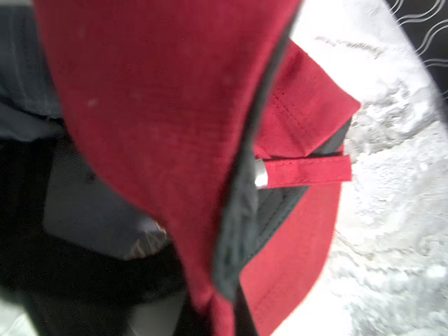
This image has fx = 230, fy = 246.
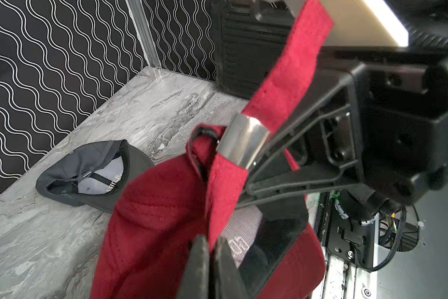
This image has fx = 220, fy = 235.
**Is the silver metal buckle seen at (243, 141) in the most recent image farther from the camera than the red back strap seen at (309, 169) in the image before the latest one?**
No.

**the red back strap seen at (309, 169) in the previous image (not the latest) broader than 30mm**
No.

